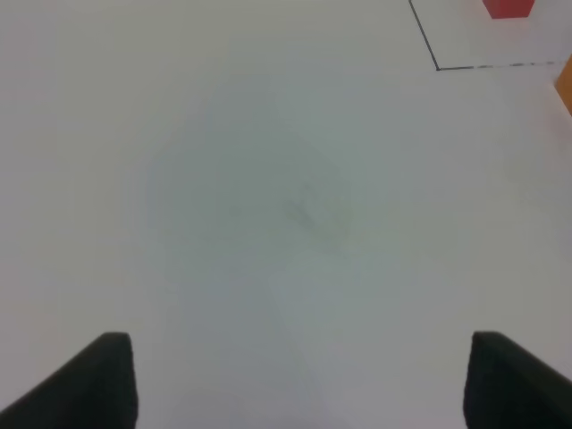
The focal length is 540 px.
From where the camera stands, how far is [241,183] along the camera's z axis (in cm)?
36.0

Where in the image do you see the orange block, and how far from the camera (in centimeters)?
[565,84], 41.4 centimeters

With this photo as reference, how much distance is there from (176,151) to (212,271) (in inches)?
3.88

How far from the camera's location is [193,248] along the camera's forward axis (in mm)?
331

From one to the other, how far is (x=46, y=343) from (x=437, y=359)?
0.211m

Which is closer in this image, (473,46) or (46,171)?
(46,171)

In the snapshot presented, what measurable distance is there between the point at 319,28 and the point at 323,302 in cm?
25.1

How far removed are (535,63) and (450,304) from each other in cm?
23.6

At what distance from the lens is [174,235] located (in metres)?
0.336

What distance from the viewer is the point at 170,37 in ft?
1.463

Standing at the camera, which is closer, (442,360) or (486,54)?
(442,360)

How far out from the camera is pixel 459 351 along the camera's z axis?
299mm

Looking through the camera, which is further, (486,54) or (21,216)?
(486,54)

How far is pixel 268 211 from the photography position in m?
0.348

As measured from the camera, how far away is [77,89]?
1.340 feet

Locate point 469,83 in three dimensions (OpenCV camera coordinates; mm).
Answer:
(142, -99, 422)

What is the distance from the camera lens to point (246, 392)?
283 millimetres

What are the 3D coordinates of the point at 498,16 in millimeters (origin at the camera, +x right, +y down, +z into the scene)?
(185, -170, 477)
